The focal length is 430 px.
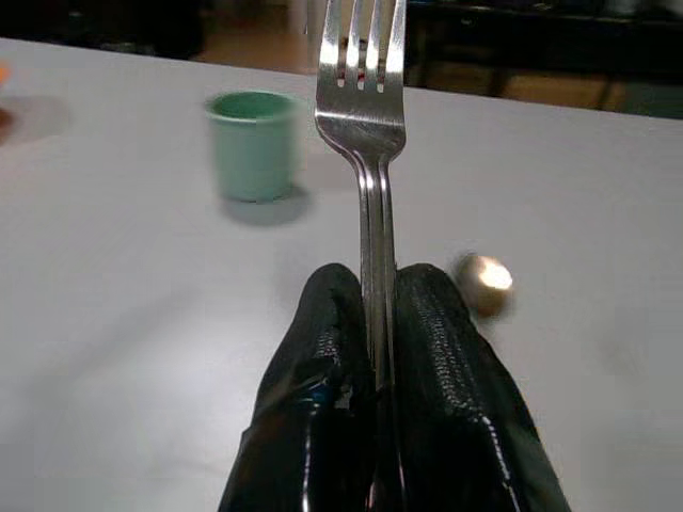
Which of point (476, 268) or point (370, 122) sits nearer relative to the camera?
point (370, 122)

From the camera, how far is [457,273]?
0.304m

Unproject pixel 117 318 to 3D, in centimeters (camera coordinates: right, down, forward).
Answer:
(-14.0, 4.3, 27.1)

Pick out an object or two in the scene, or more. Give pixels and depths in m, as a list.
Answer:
- fork [366,129]: 0.121 m

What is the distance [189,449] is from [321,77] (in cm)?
18.0

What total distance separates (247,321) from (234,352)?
0.082 feet

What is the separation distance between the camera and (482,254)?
1.114ft

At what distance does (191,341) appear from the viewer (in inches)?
10.24

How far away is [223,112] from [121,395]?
0.817ft

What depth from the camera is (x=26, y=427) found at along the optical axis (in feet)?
0.696

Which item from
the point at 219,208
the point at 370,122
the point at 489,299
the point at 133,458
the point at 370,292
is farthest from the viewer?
the point at 219,208

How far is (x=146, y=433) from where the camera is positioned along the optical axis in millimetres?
212

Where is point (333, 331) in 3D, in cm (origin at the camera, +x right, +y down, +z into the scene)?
(-0.1, 1.3, 6.8)

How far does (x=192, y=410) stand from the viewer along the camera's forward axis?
0.734ft

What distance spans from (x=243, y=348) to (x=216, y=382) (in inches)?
1.06

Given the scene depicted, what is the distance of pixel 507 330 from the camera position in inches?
10.93

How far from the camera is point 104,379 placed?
0.774ft

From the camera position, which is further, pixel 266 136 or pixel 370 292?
pixel 266 136
